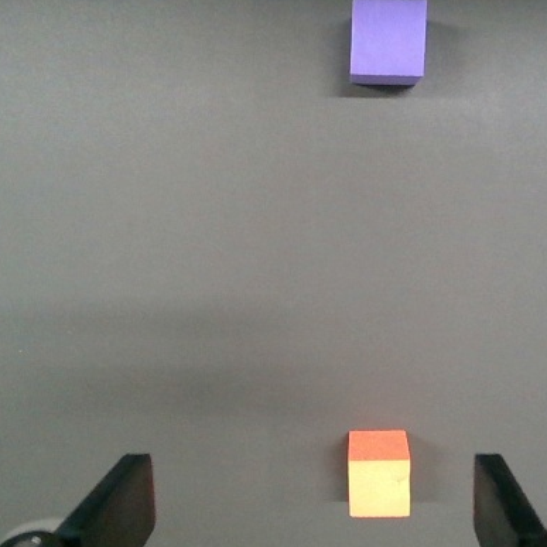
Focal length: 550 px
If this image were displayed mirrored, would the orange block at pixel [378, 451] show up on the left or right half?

Left.

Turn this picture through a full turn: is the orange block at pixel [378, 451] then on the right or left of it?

Right.

